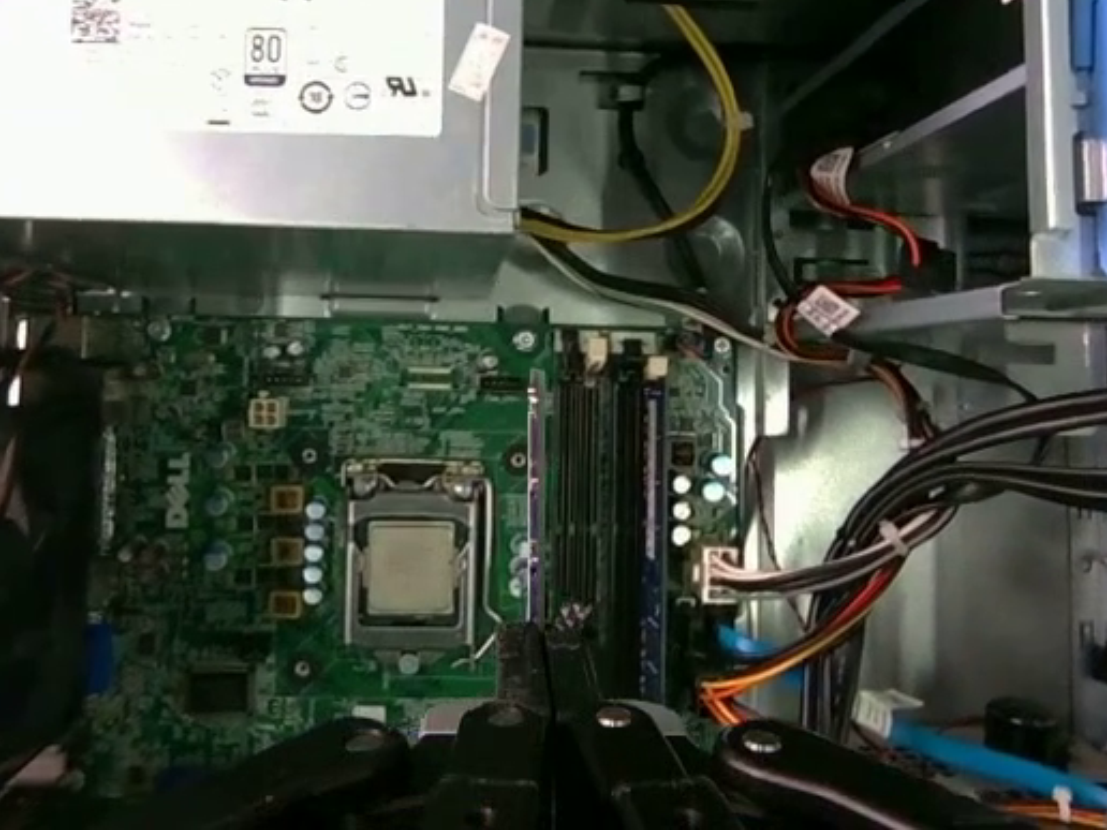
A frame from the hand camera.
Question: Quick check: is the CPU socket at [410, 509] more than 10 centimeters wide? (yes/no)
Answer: No

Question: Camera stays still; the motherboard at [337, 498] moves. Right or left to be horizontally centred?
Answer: right

